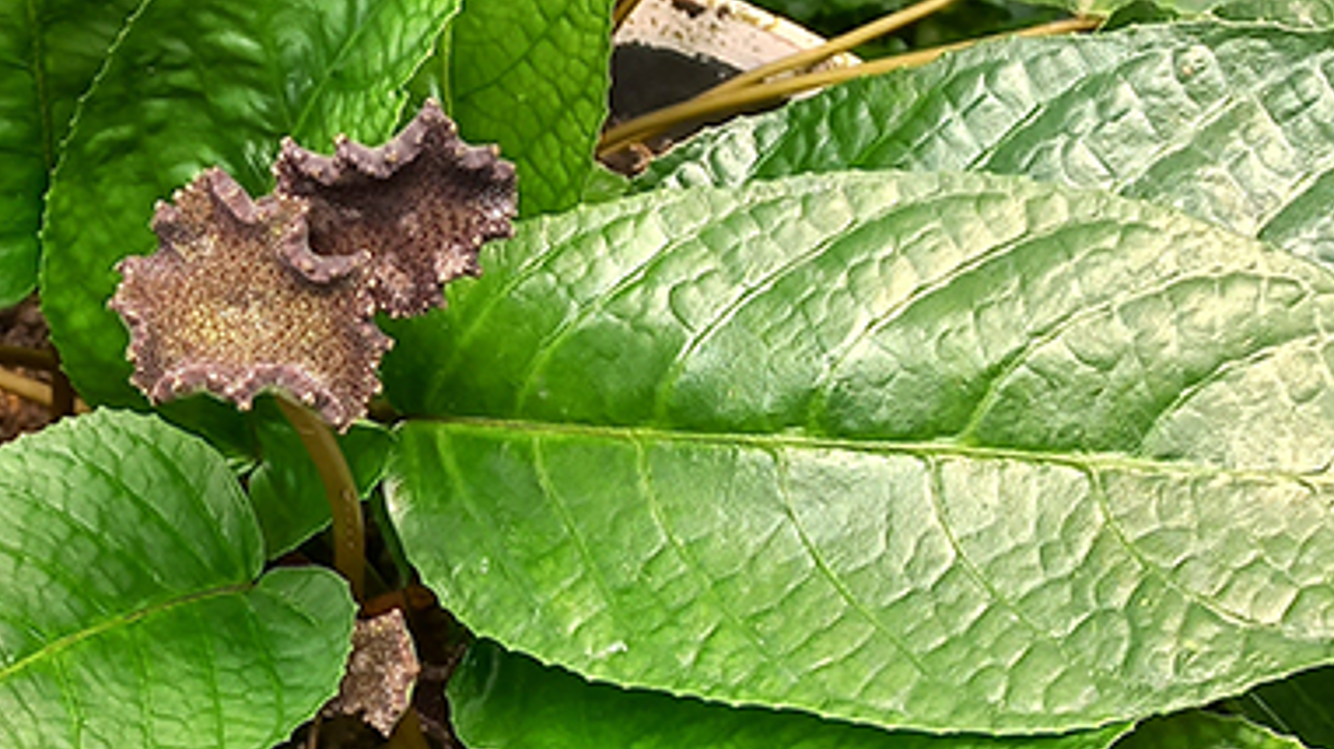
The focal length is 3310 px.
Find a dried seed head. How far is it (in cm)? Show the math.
Location: (246, 306)
Edge pixels: (131, 257), (372, 379)
Size in the image = sqrt((372 - 131)^2 + (379 - 257)^2) = 270 px
Actual size ≈ 4.0 cm
Distance = focal length * actual size / size in the image = 3310 * 4.0 / 270 = 49.0 cm
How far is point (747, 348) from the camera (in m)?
0.508
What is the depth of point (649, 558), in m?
0.511
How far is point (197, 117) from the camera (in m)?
0.528
